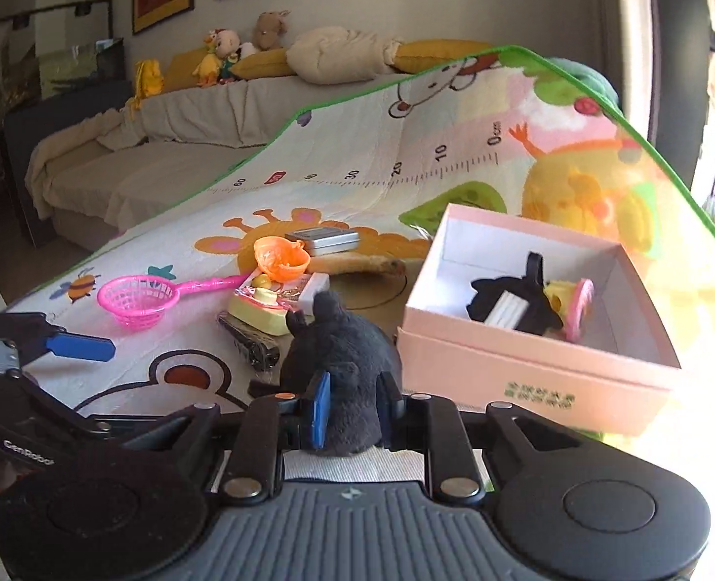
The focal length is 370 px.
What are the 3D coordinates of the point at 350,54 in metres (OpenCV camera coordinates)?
(-0.020, -0.762, 1.012)

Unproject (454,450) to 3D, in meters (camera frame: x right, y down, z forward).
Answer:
(0.020, 0.033, 0.070)

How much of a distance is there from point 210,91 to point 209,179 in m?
0.710

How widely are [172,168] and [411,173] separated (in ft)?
3.140

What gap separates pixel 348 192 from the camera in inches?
25.01

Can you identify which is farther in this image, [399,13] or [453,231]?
[399,13]

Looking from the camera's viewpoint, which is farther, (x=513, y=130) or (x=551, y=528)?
(x=513, y=130)

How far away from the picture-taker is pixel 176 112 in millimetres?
1546

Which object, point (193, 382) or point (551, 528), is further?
point (193, 382)

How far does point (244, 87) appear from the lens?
4.348 feet

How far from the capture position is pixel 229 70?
137.5 cm

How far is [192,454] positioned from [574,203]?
475 mm

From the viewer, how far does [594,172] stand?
38.4 centimetres

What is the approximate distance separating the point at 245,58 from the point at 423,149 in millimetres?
1222

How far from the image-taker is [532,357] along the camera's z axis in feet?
0.663

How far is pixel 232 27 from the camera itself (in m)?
1.405

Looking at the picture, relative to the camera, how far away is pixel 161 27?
1.571 m

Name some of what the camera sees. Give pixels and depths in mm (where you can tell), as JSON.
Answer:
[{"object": "black plush", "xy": [341, 369]}, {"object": "pink box", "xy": [534, 364], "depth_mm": 203}]
